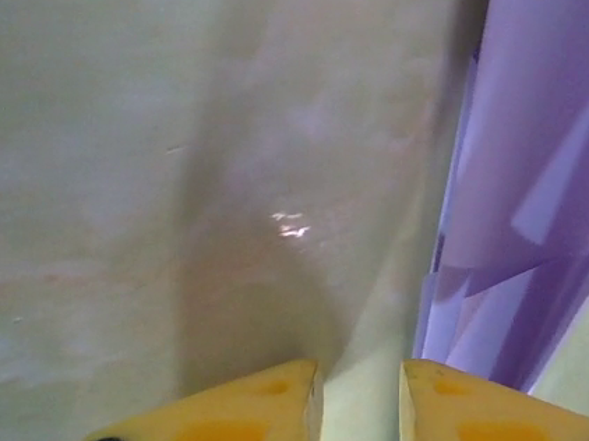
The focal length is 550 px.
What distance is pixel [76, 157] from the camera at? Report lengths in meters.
0.066 meters.
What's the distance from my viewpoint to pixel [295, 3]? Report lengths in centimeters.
7.3 centimeters.
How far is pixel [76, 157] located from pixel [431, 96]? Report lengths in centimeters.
5.7 centimeters.
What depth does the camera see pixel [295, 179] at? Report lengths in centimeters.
8.3 centimeters.
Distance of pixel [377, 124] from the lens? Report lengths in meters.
0.087 meters.
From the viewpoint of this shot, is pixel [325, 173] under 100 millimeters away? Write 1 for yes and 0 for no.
1
